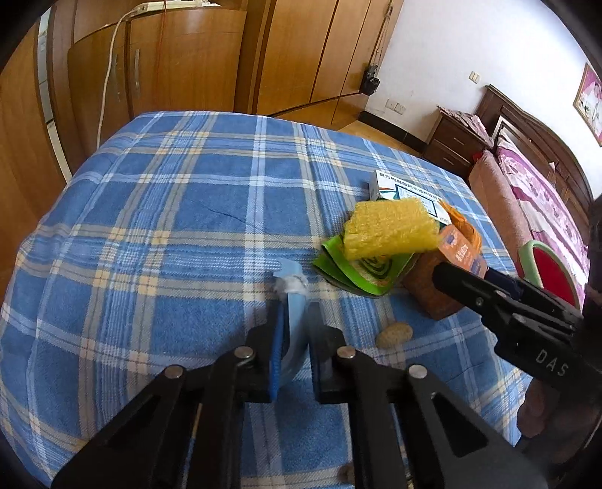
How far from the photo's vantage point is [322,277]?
14.9 cm

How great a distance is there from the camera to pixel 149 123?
0.228 meters

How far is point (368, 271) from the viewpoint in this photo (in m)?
0.145

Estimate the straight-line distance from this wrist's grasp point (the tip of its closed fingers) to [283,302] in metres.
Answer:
0.015

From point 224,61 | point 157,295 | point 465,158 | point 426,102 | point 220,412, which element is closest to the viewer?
point 220,412

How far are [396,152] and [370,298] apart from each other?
0.857ft

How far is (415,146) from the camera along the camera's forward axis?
70.10 inches

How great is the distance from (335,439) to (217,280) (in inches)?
4.47

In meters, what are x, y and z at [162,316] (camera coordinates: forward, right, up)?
(0.110, -0.076, -0.038)

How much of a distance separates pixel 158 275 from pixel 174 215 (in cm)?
5.1

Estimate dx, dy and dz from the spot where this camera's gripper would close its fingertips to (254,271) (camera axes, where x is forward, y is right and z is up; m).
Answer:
(0.011, -0.027, 0.021)

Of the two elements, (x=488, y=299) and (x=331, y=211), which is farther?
(x=331, y=211)

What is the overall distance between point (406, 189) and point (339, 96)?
1324mm

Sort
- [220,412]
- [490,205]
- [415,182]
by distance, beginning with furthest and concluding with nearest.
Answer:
[490,205] → [415,182] → [220,412]

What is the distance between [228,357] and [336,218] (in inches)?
5.52

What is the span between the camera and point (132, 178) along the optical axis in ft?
0.539

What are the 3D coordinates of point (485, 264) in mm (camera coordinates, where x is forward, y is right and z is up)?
(133, 142, -12)

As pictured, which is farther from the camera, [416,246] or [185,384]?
[416,246]

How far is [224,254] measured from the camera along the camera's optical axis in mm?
143

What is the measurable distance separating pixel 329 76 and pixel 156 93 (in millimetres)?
840

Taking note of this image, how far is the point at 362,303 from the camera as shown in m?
0.143

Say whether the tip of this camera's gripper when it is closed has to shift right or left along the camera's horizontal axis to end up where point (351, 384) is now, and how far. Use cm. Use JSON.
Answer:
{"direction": "right", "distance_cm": 1.8}

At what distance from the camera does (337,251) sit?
14.0 centimetres

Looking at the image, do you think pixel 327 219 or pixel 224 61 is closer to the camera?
pixel 327 219

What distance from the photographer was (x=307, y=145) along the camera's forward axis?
0.253m

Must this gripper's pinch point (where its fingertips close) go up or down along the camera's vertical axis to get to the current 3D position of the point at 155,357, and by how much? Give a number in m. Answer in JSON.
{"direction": "down", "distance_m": 0.023}

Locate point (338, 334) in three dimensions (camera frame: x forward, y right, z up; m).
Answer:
(0.093, 0.017, -0.036)
